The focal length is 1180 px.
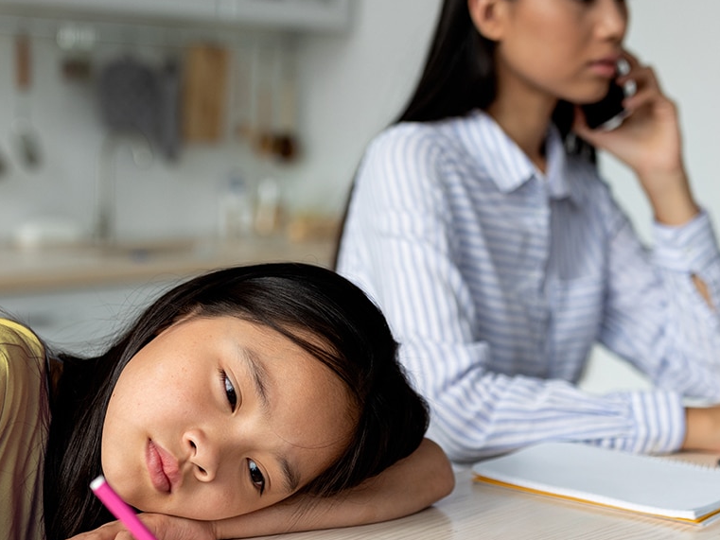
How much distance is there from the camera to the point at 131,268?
2.86m

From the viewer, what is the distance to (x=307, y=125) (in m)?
3.96

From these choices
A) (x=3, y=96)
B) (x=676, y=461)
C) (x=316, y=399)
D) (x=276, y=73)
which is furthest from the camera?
(x=276, y=73)

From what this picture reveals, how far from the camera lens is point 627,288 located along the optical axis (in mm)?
1848

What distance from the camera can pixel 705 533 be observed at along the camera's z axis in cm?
103

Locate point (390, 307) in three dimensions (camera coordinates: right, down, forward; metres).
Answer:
(0.04, 0.05, 1.44)

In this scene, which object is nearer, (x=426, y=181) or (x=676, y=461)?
(x=676, y=461)

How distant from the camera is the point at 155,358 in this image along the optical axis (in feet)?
3.12

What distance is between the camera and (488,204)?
164 centimetres

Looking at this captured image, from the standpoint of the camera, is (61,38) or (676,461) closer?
(676,461)

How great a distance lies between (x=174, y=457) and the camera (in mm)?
909

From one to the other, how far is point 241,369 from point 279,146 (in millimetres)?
3008

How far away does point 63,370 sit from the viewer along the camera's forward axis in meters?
1.11

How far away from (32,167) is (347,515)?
2.57m

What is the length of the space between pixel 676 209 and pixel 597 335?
235 millimetres

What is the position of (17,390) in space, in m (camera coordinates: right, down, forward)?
(-0.29, 0.10, 0.98)

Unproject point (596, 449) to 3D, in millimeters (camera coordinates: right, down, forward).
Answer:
(258, 197, 1308)

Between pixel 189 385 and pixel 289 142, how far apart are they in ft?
9.95

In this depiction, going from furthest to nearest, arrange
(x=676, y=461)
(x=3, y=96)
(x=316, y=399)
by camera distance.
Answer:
(x=3, y=96), (x=676, y=461), (x=316, y=399)

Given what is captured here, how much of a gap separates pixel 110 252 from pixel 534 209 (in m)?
1.80

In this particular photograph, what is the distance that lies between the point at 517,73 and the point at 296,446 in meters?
0.94

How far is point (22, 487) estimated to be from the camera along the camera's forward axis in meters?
1.01
